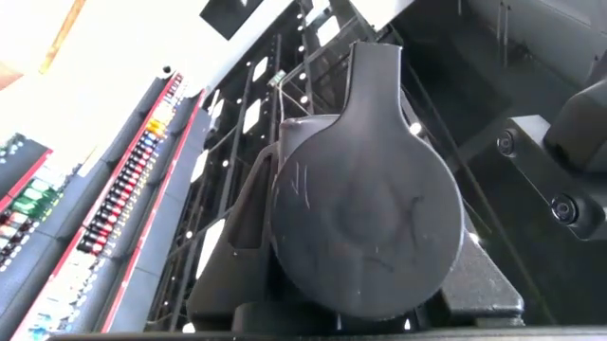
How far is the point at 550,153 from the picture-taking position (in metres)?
0.20

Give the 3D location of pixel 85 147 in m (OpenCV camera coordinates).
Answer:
(-0.571, -0.053, 0.803)

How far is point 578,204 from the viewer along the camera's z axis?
7.30 inches

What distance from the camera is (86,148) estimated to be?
0.81 metres

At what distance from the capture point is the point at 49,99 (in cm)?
71.6

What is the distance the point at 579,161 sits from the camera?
0.19 metres

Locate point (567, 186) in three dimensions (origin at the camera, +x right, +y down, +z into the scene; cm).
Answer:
(16.6, 1.2, 19.3)

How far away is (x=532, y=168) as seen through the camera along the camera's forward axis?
8.55 inches

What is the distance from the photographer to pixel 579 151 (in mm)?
193

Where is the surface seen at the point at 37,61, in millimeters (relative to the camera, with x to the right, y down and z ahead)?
(-565, -226, 649)

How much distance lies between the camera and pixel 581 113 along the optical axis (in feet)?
0.62

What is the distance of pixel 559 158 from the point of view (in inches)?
7.98
